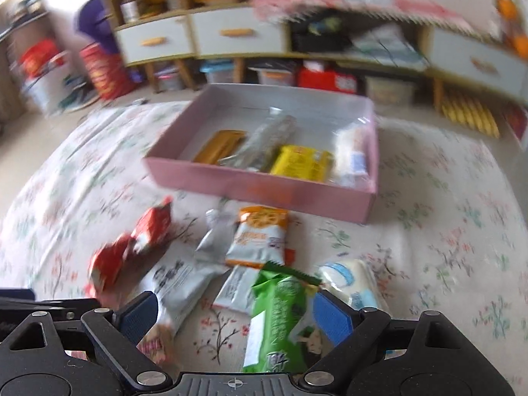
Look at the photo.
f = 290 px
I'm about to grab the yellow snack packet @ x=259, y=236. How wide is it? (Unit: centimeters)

It measures about 4.3 centimeters.

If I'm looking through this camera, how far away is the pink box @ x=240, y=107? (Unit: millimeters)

About 409 millimeters.

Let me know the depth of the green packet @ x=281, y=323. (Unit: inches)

Estimated at 6.5 inches.

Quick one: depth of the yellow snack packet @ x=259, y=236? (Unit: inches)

9.7 inches, roughly.

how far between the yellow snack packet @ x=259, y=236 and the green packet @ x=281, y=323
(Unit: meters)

Somewhere around 0.095 meters.

